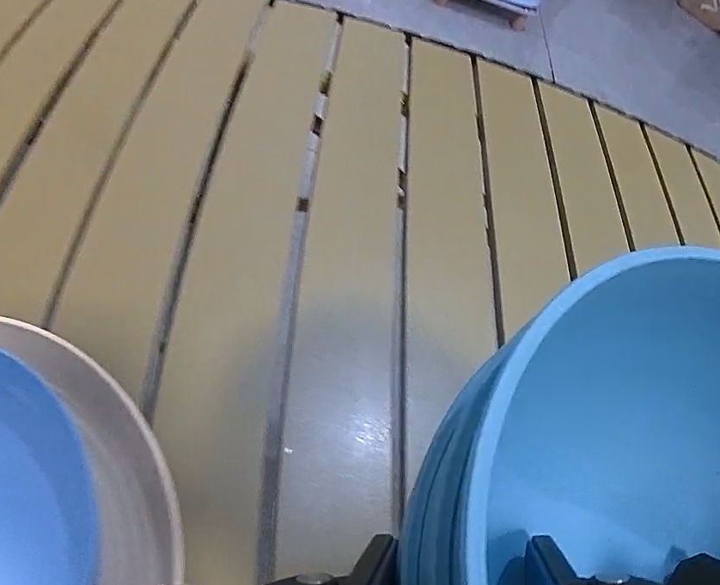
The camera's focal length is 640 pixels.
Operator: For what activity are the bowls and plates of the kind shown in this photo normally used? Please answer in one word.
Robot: Eating
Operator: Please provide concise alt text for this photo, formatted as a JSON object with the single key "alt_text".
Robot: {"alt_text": "Round blue and cream dishware on a slatted yellowish-tan surface, seen from above with parts of a black gripper at the bottom edge."}
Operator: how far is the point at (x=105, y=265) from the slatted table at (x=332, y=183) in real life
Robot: approximately 143 millimetres
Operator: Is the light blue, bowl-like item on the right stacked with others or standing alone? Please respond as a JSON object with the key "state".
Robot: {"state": "stacked"}
